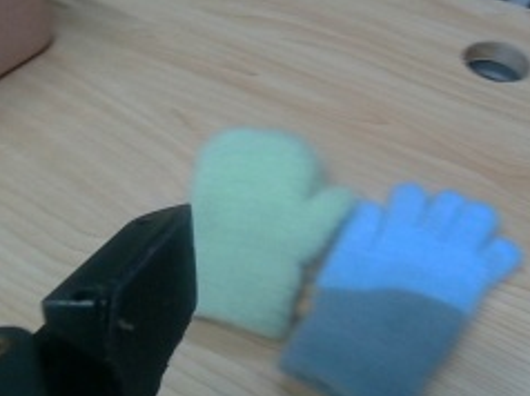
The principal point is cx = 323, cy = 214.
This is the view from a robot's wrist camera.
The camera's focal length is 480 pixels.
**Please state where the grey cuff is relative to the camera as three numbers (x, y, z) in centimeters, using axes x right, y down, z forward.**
[2.1, 5.4, 20.0]

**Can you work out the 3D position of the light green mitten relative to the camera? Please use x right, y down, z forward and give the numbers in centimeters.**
[-3.2, 0.4, 23.3]

